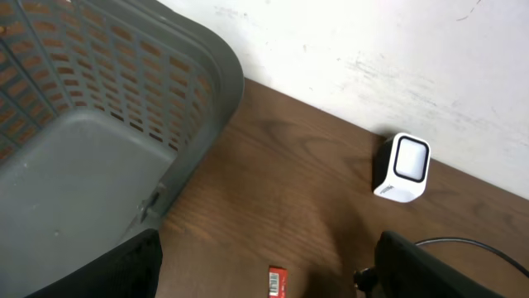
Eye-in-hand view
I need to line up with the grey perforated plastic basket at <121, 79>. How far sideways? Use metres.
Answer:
left: 0.205
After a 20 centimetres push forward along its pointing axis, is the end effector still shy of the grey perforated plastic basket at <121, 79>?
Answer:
yep
